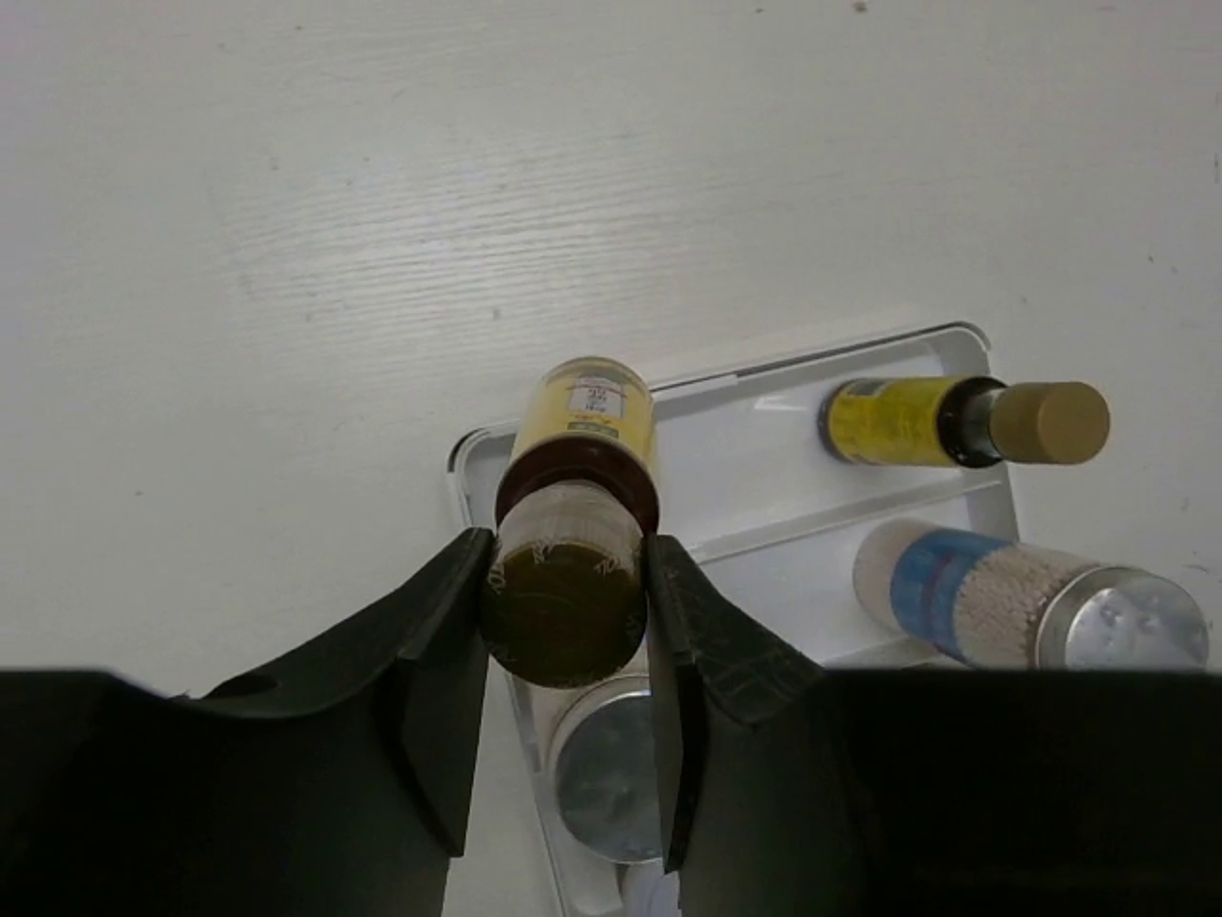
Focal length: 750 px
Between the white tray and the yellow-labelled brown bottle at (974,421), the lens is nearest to the yellow-labelled brown bottle.
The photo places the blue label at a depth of 0.336 m.
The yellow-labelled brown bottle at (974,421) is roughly 0.034 m across.
